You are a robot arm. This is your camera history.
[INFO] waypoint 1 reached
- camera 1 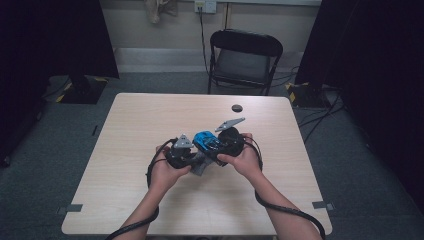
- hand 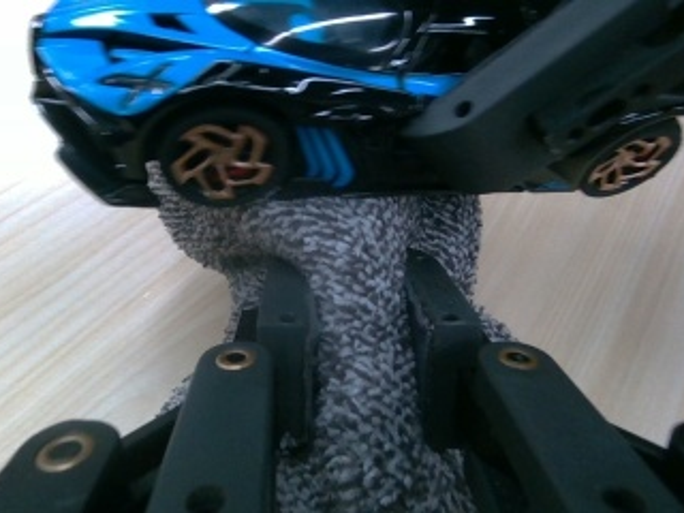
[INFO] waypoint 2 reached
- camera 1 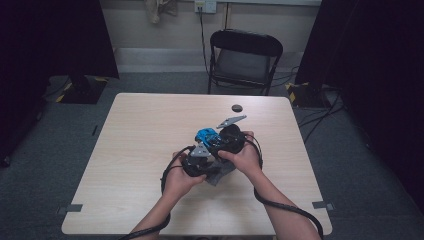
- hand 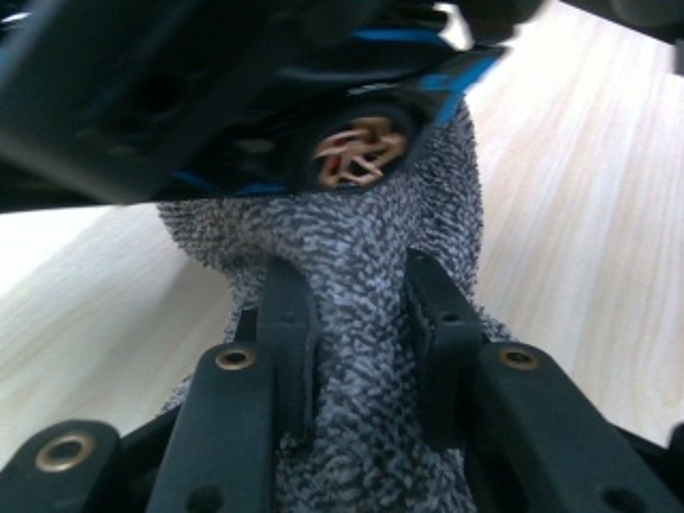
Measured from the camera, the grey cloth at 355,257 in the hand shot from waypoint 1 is 7.5 cm away.
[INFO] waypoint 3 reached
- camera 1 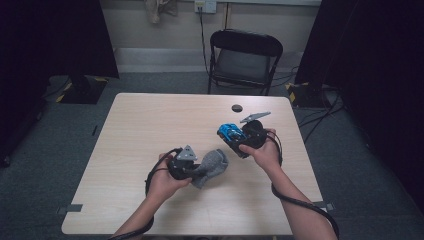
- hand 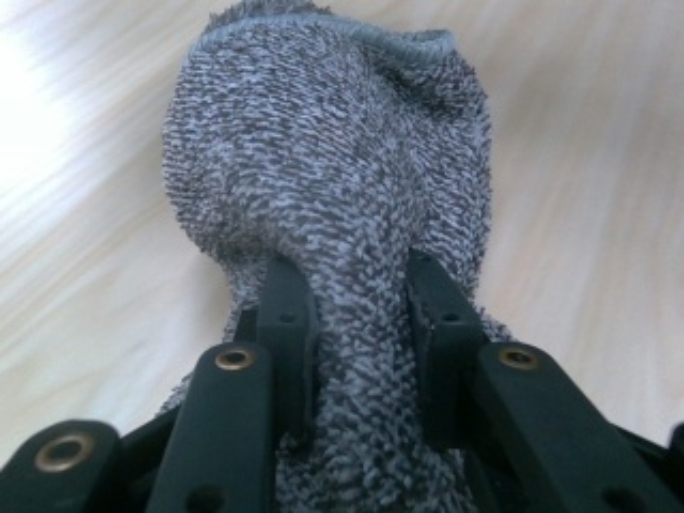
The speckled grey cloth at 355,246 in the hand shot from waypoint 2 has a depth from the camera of 7.9 cm.
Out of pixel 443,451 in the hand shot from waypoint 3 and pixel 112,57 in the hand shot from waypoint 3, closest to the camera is pixel 443,451 in the hand shot from waypoint 3.
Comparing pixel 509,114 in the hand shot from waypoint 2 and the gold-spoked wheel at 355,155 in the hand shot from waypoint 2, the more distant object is pixel 509,114 in the hand shot from waypoint 2.
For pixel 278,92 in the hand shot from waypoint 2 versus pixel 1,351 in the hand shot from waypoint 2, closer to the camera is pixel 278,92 in the hand shot from waypoint 2.
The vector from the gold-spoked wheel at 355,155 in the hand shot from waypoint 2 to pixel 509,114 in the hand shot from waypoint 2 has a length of 21.3 cm.
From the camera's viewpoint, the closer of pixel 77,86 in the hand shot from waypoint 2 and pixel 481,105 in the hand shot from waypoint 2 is pixel 77,86 in the hand shot from waypoint 2.
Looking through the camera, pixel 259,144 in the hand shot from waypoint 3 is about 8.7 cm away.
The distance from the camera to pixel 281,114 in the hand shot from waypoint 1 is 7.5 cm.
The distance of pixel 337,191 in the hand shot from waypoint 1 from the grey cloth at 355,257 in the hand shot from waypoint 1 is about 1.3 cm.
